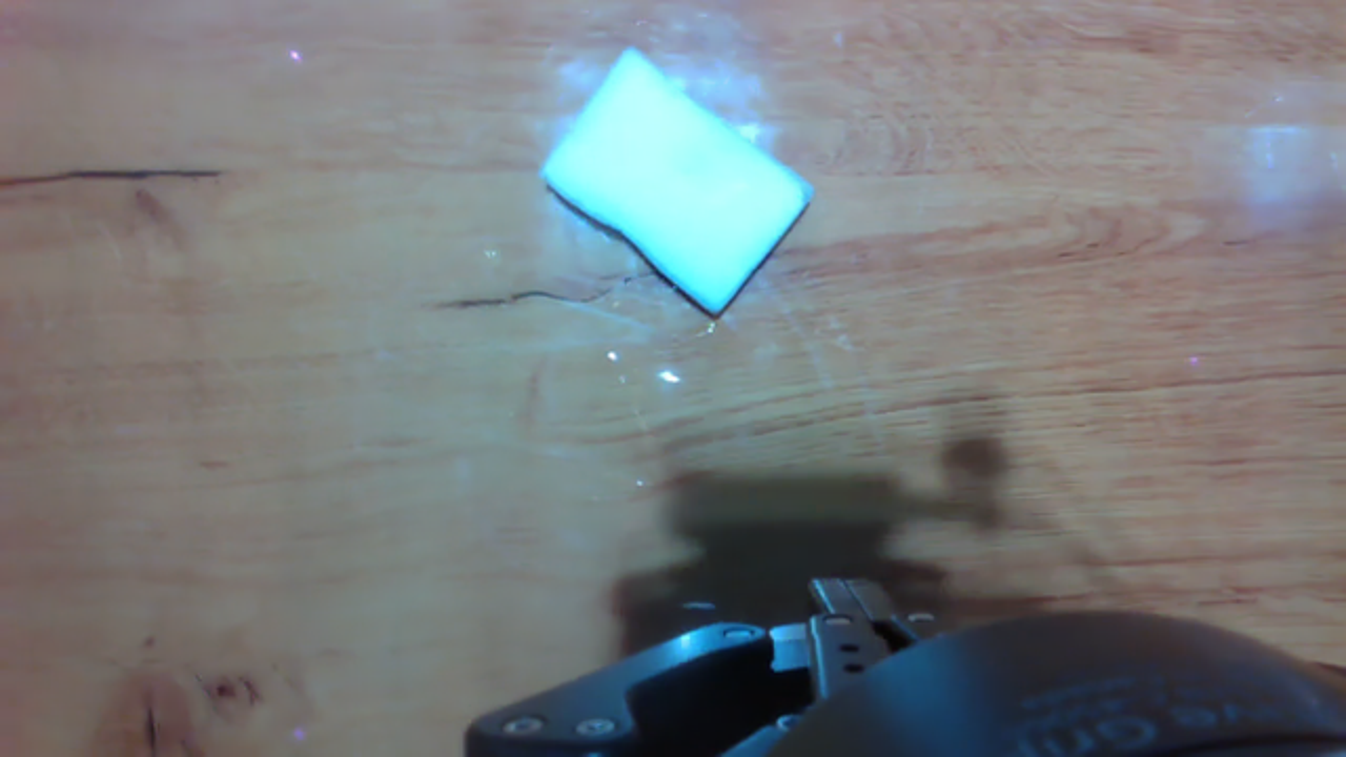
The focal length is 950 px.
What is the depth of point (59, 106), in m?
0.41
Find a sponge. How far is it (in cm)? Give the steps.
Pixel: (653, 165)
Edge pixels: (583, 112), (766, 253)
Apparent size = √((766 - 583)² + (253 - 112)²) = 231 px
True size ≈ 9.4 cm
Depth = focal length × true size / apparent size = 950 × 9.4 / 231 = 38.7 cm
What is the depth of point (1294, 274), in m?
0.42
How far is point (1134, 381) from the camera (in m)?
0.43
